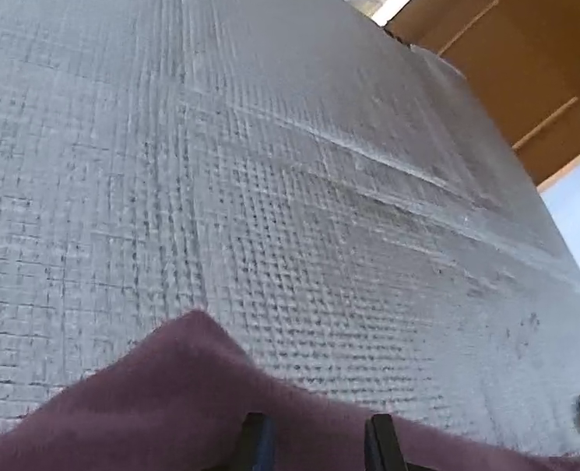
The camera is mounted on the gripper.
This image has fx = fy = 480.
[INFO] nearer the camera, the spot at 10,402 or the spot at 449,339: The spot at 10,402.
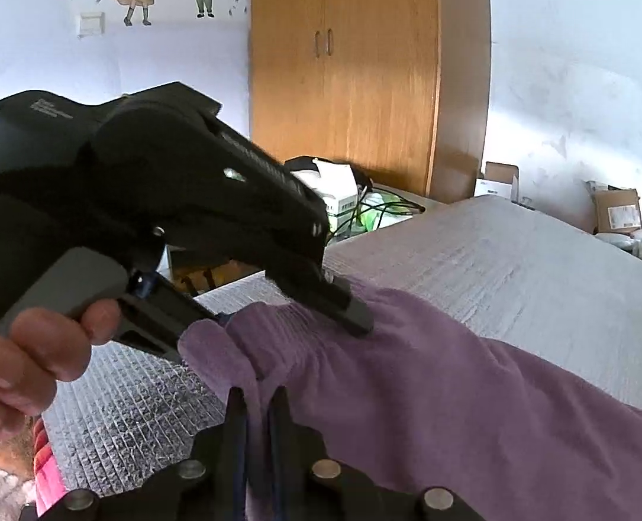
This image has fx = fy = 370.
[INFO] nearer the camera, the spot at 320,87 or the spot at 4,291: The spot at 4,291.
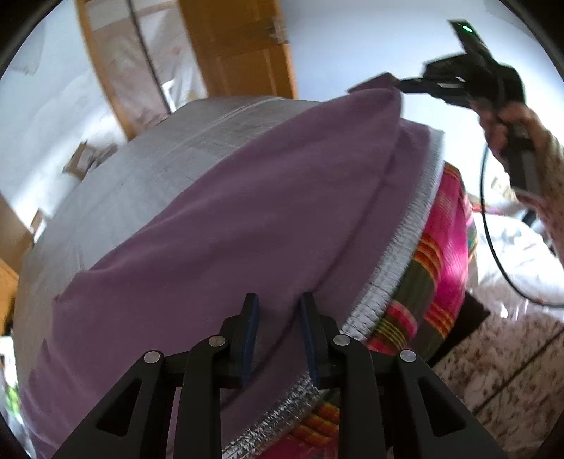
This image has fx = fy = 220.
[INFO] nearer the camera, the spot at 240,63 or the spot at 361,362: The spot at 361,362.
